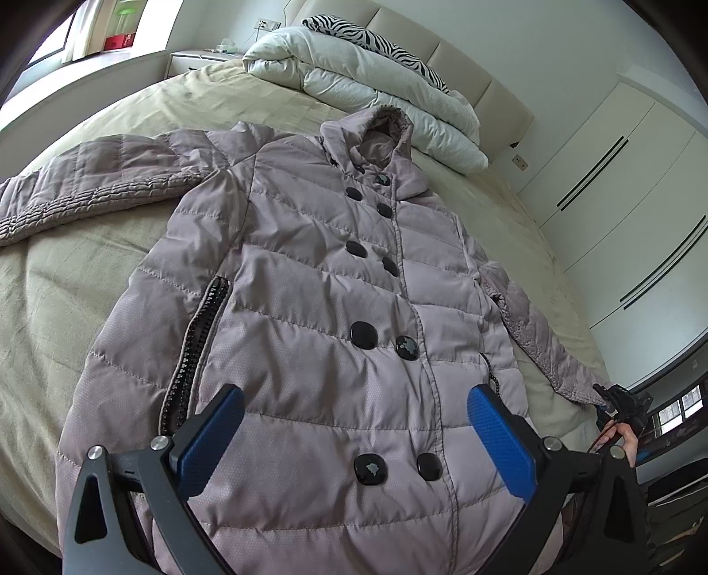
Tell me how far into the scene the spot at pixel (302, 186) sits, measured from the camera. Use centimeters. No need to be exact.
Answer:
approximately 31 cm
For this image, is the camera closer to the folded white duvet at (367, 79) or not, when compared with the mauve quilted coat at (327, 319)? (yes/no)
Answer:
no
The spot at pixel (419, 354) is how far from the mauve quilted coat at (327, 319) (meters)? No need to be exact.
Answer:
approximately 0.10 m
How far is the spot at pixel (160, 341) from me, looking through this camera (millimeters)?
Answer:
approximately 142 mm
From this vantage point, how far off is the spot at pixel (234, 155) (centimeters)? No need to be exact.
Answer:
approximately 28 cm
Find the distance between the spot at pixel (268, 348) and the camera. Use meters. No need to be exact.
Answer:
approximately 0.18 m
